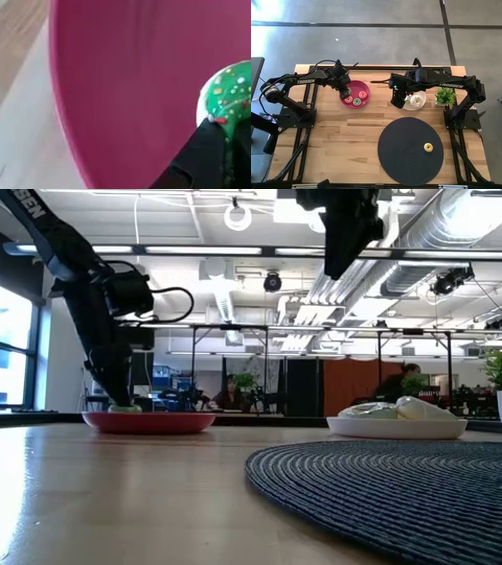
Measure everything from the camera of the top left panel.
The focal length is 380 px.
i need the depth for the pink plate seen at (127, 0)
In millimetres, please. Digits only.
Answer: 131
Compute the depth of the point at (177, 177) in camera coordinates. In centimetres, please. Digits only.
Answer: 7.1
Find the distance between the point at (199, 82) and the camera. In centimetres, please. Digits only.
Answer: 13.2
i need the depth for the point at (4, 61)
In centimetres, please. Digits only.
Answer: 14.9
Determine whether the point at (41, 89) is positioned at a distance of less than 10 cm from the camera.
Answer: no
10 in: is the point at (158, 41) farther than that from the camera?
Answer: no
